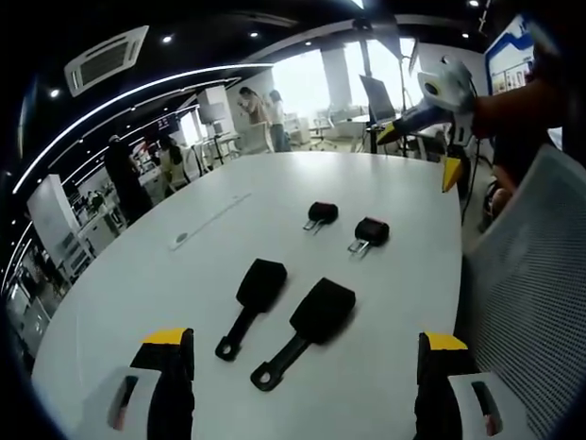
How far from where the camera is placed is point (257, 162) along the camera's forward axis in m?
0.90

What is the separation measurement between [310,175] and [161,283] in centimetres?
50.5

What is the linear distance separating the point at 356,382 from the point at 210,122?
14.181 feet

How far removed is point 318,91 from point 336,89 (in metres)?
0.42

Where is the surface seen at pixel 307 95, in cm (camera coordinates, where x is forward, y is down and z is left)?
(398.7, -289.2, -28.6)

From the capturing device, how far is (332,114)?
3970 millimetres

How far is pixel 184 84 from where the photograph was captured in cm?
367.0

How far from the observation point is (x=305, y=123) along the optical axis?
4.26 meters

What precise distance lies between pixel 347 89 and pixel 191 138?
12.899 feet

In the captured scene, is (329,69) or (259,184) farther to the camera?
(329,69)

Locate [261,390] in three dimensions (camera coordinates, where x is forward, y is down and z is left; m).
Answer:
(0.155, 0.181, 0.037)

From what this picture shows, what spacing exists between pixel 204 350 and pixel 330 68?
188.79 inches

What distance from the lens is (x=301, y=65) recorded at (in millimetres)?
3578

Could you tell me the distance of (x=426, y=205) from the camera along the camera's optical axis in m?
0.37

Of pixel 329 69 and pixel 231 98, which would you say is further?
pixel 231 98

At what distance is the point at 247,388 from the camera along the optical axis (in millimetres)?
159

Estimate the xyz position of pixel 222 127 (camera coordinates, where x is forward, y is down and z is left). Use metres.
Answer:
(3.736, -1.967, 1.506)

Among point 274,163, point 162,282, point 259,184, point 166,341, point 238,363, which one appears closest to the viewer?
point 166,341

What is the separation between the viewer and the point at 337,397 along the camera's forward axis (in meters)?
0.14

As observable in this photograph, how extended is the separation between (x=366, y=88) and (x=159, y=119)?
5.47m

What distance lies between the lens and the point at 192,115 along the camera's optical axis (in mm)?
4356

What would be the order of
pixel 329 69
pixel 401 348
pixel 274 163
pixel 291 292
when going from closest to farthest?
1. pixel 401 348
2. pixel 291 292
3. pixel 274 163
4. pixel 329 69
